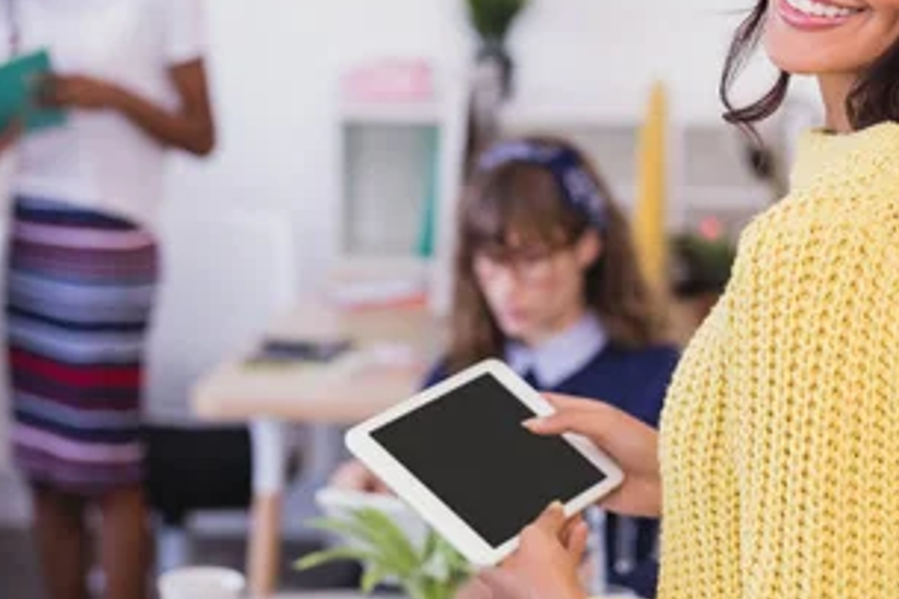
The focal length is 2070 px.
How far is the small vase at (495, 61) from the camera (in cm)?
437.1
